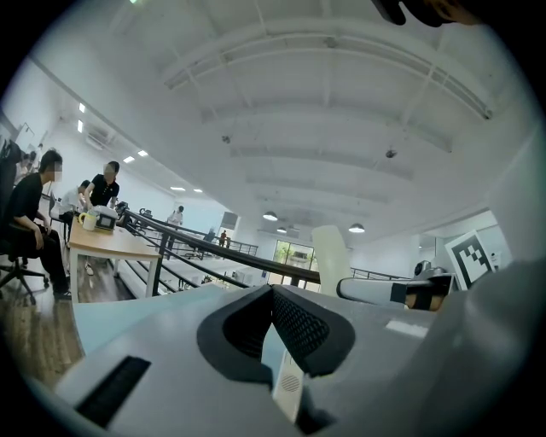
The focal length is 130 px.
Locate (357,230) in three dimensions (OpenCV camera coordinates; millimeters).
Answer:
(2765, 374, 3739)

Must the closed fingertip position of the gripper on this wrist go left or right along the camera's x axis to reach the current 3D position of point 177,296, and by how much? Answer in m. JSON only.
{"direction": "left", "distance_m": 0.494}

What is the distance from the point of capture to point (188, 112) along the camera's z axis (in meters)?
2.135

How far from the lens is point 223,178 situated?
13.357 feet

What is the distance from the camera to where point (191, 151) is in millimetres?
2698

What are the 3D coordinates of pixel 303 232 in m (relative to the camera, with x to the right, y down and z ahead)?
(1.605, 0.742, 6.654)

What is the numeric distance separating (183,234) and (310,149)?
3.304 metres

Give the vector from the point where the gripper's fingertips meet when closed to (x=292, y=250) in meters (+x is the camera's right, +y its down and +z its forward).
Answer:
(1.044, 1.688, 6.724)

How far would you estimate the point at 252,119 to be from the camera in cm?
246.3

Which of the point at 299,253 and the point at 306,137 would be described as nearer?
the point at 306,137

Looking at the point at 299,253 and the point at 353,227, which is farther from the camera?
the point at 299,253

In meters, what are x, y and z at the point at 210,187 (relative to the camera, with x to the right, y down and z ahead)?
(-1.941, -0.972, 3.714)

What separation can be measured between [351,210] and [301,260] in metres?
3.634

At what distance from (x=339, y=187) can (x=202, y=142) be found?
4358mm

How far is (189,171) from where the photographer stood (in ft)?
9.496

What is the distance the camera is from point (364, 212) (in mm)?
4573

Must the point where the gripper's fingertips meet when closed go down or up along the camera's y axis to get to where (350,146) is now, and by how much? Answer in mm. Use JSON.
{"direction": "up", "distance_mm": 1763}

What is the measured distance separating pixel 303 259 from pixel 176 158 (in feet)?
22.380

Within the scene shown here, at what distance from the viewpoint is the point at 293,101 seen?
1893mm

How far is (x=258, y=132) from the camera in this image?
2.880m

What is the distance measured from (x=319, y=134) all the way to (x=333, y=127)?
374mm

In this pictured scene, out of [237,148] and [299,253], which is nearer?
[237,148]

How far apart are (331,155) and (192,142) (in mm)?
3558

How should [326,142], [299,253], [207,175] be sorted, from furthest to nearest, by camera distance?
[299,253] → [207,175] → [326,142]

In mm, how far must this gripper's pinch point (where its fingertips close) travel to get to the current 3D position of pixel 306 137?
3361

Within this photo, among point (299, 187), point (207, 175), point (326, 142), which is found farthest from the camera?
point (299, 187)

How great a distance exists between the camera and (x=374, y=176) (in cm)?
306.3
